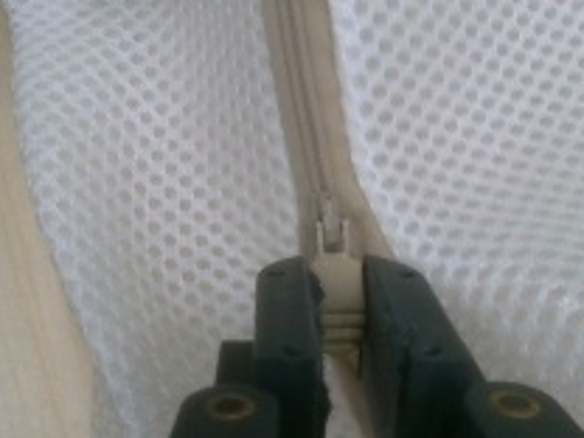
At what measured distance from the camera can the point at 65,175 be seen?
13.9cm

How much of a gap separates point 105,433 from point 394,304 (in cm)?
8.3

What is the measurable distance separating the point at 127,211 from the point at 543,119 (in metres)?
0.10

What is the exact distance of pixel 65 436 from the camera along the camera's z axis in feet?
0.45

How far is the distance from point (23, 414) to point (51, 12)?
0.10 metres

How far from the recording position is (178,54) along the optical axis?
0.14 metres

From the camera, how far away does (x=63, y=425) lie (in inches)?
5.48

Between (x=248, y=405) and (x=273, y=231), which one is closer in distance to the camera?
(x=248, y=405)

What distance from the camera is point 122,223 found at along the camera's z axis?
12.2 centimetres

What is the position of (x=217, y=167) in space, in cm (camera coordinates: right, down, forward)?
(-1.5, -1.0, 12.4)

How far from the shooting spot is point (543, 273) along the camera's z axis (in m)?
0.11

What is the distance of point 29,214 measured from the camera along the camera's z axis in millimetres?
156

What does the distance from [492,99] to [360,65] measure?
0.120 ft

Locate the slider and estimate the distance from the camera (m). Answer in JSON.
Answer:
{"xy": [329, 228], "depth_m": 0.109}

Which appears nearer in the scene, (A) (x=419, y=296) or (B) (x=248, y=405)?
(B) (x=248, y=405)

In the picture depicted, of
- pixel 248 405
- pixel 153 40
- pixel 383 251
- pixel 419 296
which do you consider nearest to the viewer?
pixel 248 405

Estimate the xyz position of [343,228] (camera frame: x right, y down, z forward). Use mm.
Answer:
(9, 2, 108)

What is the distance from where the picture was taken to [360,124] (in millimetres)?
118
